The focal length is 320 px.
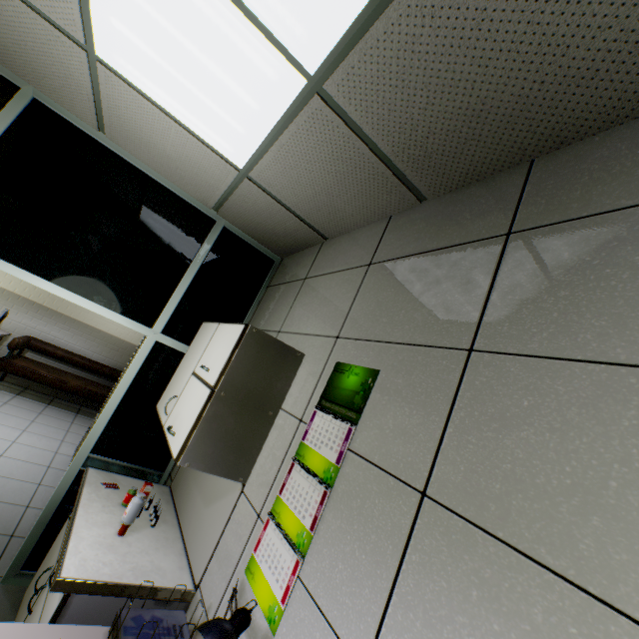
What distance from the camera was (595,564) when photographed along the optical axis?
638 mm

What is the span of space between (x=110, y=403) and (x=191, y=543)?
1358 millimetres

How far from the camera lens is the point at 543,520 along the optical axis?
73 centimetres

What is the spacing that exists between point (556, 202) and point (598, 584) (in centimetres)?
109

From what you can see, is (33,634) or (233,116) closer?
(33,634)

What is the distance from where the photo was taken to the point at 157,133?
2.26 meters

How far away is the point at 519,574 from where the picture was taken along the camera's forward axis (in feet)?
2.36

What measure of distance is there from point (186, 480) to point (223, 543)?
95 cm

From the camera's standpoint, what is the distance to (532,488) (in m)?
0.78

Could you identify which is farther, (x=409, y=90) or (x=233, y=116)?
(x=233, y=116)

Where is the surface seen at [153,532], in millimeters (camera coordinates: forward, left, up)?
(1969, 1024, -1314)

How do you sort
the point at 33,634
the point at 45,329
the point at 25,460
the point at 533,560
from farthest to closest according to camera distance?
the point at 45,329 > the point at 25,460 > the point at 33,634 > the point at 533,560

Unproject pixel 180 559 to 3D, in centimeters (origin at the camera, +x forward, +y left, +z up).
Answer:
(184, 80, -138)

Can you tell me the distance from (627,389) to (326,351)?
4.15ft

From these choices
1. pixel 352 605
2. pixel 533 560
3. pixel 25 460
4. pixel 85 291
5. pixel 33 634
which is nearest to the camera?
pixel 533 560

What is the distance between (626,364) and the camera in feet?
2.47

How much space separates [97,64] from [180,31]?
82cm

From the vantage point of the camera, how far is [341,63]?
127 cm

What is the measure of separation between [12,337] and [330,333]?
24.8 feet

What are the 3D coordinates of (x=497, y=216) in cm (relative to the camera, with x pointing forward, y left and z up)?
(130, -73, 42)

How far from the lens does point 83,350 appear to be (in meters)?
6.89

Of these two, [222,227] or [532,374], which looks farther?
[222,227]

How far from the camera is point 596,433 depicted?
0.73 m
